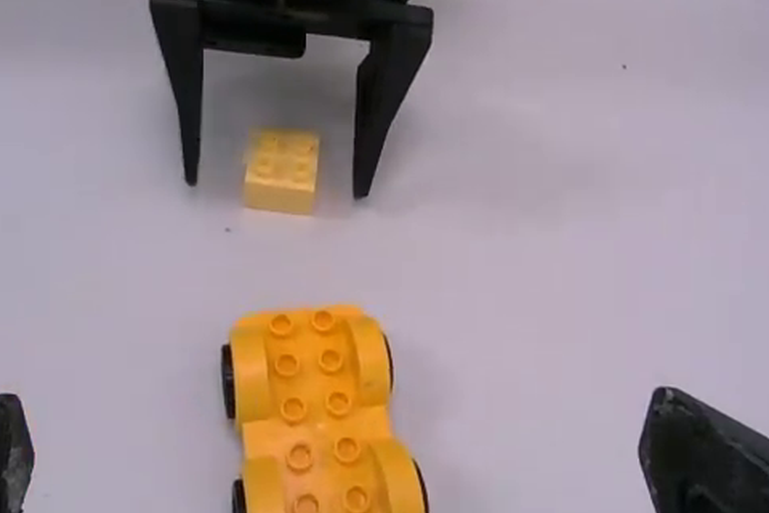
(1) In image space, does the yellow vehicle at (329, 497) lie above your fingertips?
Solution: No.
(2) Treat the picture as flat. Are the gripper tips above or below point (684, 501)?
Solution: The gripper tips appear above point (684, 501) in the picture.
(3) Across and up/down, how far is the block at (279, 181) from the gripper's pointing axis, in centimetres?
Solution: It's 2.6 centimetres left and 4.7 centimetres down in the gripper's frame.
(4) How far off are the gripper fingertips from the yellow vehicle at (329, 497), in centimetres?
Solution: That's about 12.6 centimetres.
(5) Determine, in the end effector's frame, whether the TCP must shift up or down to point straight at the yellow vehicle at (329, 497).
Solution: You'd move down.
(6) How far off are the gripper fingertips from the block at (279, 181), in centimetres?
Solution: That's about 20.0 centimetres.
